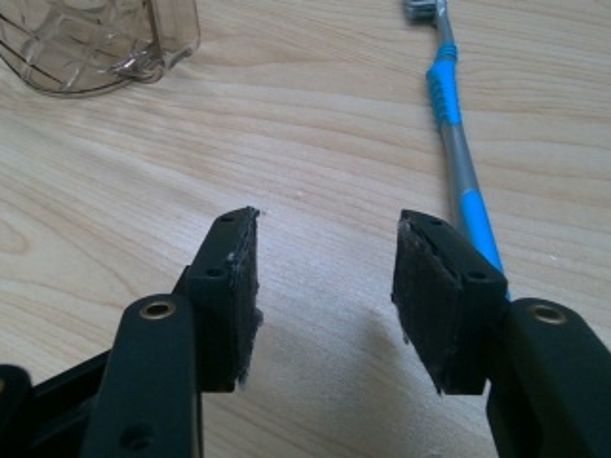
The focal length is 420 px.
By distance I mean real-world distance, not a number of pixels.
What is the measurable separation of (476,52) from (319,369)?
159 mm

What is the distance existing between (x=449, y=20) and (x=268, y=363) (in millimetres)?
185

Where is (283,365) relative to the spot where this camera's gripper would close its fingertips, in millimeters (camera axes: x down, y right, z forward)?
(31, -12, 0)

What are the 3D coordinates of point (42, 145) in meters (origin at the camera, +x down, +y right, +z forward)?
(-0.032, -0.102, 0.157)

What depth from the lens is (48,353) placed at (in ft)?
0.373

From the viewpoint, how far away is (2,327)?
4.64 inches

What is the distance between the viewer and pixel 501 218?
0.457ft

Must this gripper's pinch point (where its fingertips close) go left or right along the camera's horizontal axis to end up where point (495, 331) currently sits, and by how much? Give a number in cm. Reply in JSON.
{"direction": "right", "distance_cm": 2.7}

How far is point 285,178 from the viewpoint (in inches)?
5.85

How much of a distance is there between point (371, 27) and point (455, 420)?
0.569 ft

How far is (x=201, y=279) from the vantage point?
0.072m

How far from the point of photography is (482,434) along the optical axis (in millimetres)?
104

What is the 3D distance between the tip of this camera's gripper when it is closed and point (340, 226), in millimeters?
27

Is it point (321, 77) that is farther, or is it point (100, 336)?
point (321, 77)

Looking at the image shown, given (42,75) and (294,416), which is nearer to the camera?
(294,416)

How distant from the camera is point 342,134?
0.160m

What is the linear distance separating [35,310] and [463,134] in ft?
0.494

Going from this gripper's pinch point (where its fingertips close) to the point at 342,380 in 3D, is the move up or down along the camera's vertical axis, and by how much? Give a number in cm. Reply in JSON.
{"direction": "down", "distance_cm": 3.4}

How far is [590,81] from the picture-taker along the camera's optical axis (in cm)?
17.9

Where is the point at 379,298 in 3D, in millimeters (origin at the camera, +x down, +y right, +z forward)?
(21, 22, 124)

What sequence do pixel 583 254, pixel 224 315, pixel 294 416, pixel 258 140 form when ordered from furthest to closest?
1. pixel 258 140
2. pixel 583 254
3. pixel 294 416
4. pixel 224 315

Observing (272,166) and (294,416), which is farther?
(272,166)

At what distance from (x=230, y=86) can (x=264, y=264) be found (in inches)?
3.43

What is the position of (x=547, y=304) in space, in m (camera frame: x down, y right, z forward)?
(0.013, 0.041, 0.071)

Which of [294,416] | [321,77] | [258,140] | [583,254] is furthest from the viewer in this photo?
[321,77]

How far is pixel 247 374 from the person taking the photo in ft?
0.360

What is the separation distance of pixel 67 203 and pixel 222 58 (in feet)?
0.306
